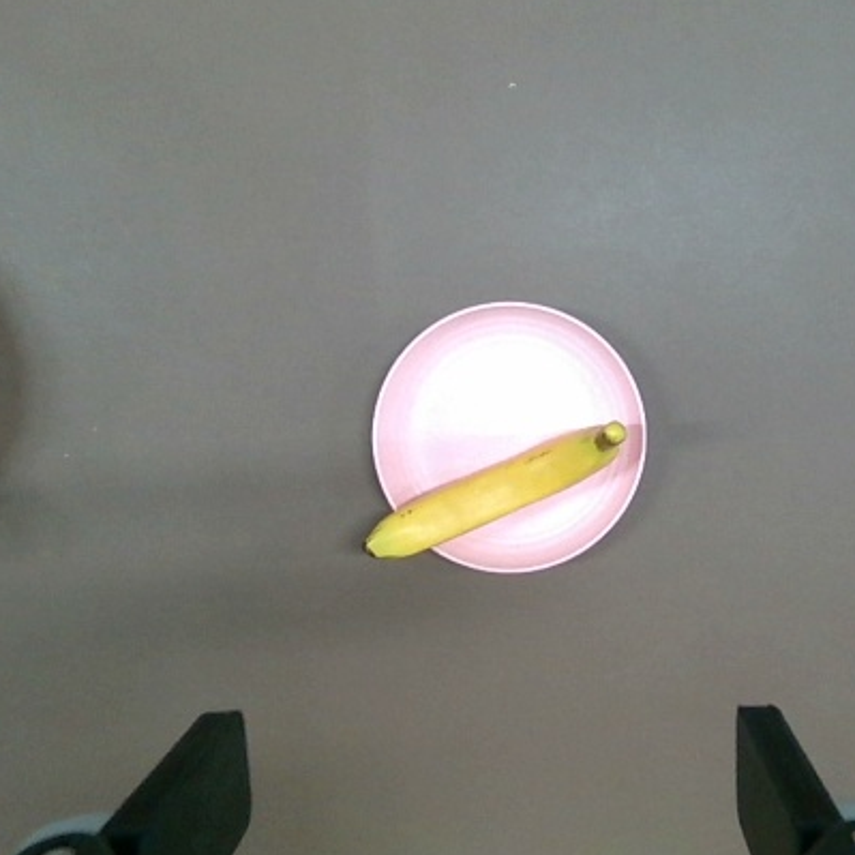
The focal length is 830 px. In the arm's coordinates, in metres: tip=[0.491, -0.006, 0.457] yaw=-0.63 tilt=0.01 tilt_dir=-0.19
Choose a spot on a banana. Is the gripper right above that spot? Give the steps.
Banana: at (530, 476)
Where the gripper would land: (520, 435)
Offset right in the picture: about 0.007 m
Offset up in the picture: about -0.025 m
Picture right, in the arm's axes = (cos(yaw), sin(yaw)) = (cos(-0.63), sin(-0.63)) = (0.808, -0.589)
Picture up, in the arm's axes = (-sin(yaw), cos(yaw)) = (0.589, 0.808)
Move = offset right * picture right + offset up * picture up = 0.007 * (0.808, -0.589) + (-0.025) * (0.589, 0.808) = (-0.009, -0.024) m
Target = tip + move = (0.491, -0.006) + (-0.009, -0.024) = (0.482, -0.030) m
Length of the move = sqrt((-0.009)^2 + (-0.024)^2) = 0.026 m
Lined up (within 0.02 m)? 0.026 >= 0.02, so no
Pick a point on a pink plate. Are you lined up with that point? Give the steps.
Pink plate: at (491, 380)
Where the gripper would land: (520, 435)
Offset right in the picture: about -0.020 m
Offset up in the picture: about 0.040 m
Picture right, in the arm's axes = (cos(yaw), sin(yaw)) = (cos(-0.63), sin(-0.63)) = (0.808, -0.589)
Picture up, in the arm's axes = (-sin(yaw), cos(yaw)) = (0.589, 0.808)
Move = offset right * picture right + offset up * picture up = -0.020 * (0.808, -0.589) + 0.040 * (0.589, 0.808) = (0.007, 0.044) m
Target = tip + move = (0.491, -0.006) + (0.007, 0.044) = (0.498, 0.038) m
Length of the move = sqrt(0.007^2 + 0.044^2) = 0.045 m
Lined up (within 0.02 m)? 0.045 >= 0.02, so no
